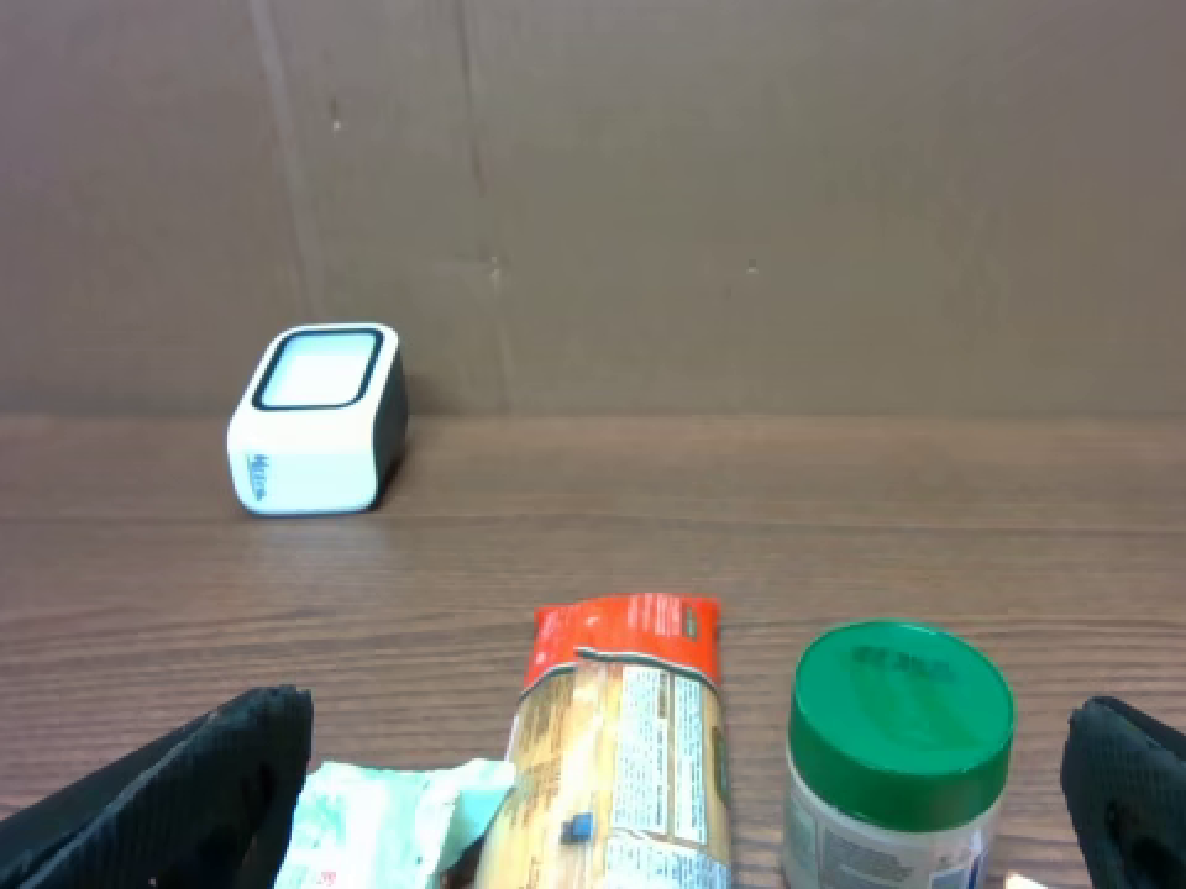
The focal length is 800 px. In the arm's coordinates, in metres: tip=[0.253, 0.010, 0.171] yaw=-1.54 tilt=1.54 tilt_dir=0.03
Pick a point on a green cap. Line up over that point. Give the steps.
Green cap: pixel (903, 707)
Going straight down, the gripper lands: below the image
Offset right in the image ≈ 0.061 m
Offset up in the image ≈ 0.106 m
Image right, in the arm's axes = (cos(yaw), sin(yaw)) = (cos(-1.54), sin(-1.54)) = (0.031, -1.000)
Image up, in the arm's axes = (-sin(yaw), cos(yaw)) = (1.000, 0.031)
Move = offset right × image right + offset up × image up = 0.061 × (0.031, -1.000) + 0.106 × (1.000, 0.031) = (0.108, -0.058) m
Goal = tip + move = (0.253, 0.010) + (0.108, -0.058) = (0.361, -0.048) m
Length of the move = √(0.108² + (-0.058)²) = 0.123 m
Already lined up (within 0.02 m)? 0.123 ≥ 0.02, so no
